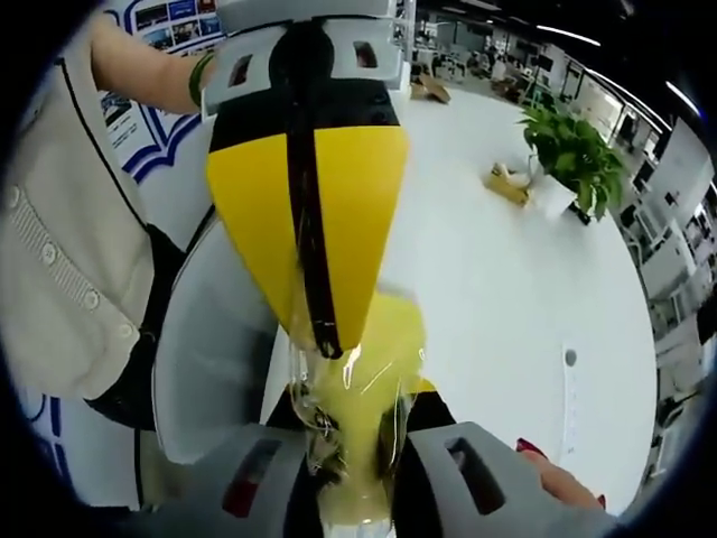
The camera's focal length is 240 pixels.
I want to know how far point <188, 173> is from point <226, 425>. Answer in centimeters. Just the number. 169.1
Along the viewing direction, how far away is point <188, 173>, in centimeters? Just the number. 127.5
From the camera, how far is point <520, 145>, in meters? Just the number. 0.777
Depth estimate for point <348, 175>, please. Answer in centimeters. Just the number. 5.6
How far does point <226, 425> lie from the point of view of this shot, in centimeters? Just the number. 29.1
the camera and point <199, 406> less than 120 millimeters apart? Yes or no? No.
